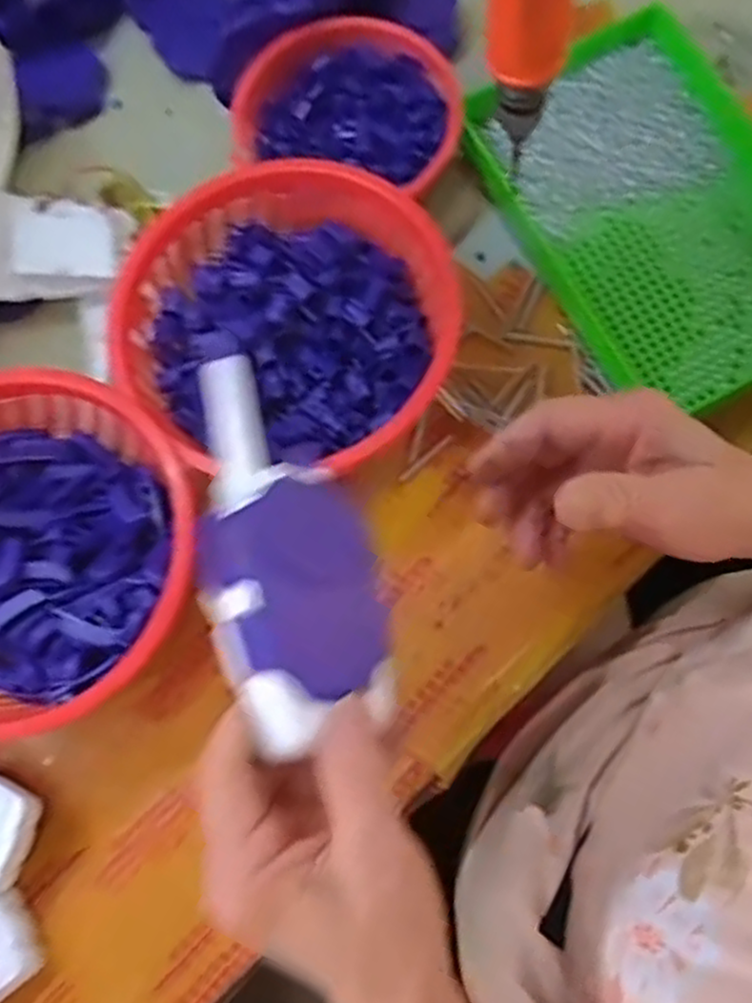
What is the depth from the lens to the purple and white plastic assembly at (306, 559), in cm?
29.3
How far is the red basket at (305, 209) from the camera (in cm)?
42.9
